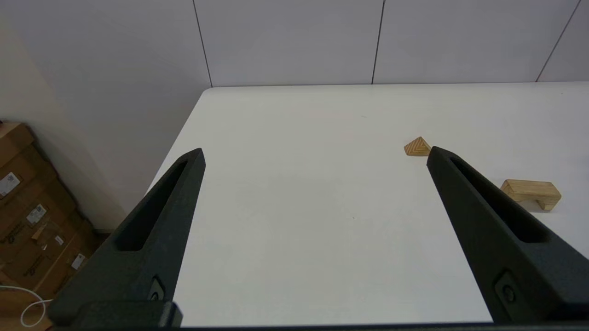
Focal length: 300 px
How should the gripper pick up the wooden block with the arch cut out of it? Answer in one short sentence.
Line the fingers up with two opposite flat sides of the block and close them gently.
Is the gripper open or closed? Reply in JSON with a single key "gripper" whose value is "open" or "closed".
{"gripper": "open"}
How far is the point at (544,145) located from the peaked prism @ (417,147)?
0.236 meters
From the camera's point of view, is the arched block @ (531,193) or the peaked prism @ (417,147) farther away?
The peaked prism
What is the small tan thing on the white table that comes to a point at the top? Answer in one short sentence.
It is a small wooden block with a peaked, triangular shape.
closer one? the point at (277,63) / the point at (238,220)
The point at (238,220)
